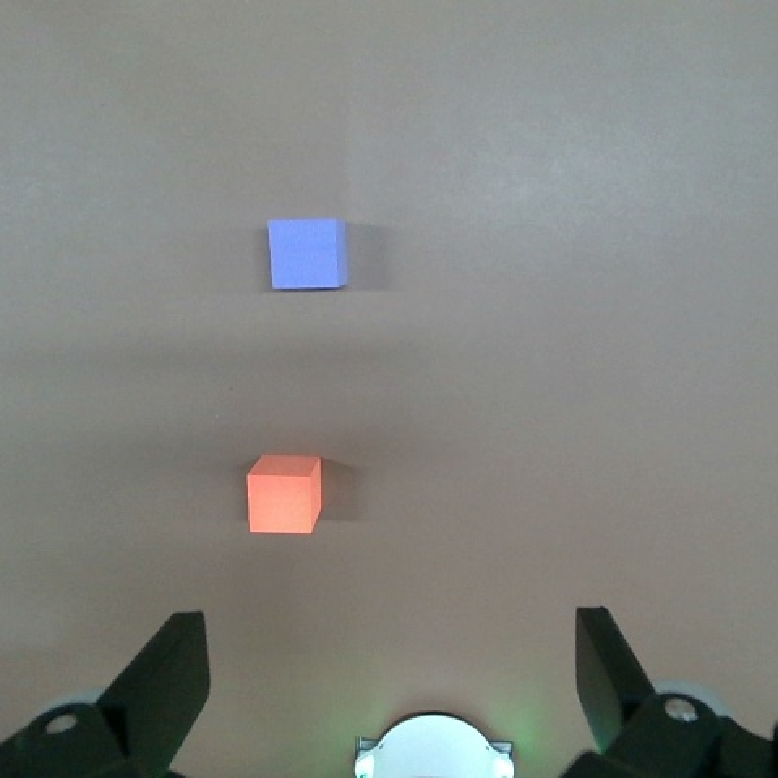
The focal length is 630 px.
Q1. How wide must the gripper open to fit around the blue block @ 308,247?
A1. 66 millimeters.

